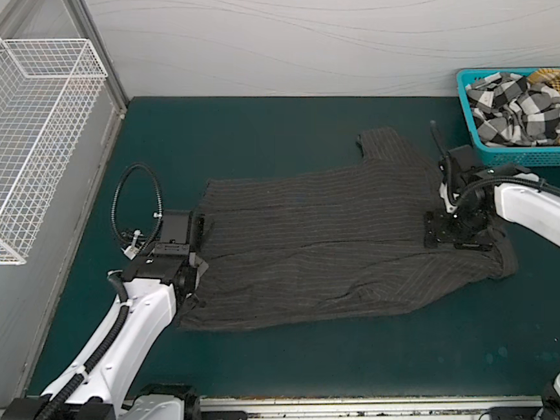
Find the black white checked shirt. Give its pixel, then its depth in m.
(509, 109), 1.118 m
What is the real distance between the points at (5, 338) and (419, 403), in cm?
71.9
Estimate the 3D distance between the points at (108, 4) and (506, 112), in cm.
94.4
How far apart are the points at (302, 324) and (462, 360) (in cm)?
29.1
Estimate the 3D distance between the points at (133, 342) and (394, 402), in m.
0.486
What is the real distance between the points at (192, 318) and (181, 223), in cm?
27.0
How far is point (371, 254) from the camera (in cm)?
95.5
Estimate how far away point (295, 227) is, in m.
1.003
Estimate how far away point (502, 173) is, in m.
0.690
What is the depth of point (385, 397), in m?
0.796
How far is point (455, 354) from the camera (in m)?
0.835
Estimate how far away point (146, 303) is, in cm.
55.1
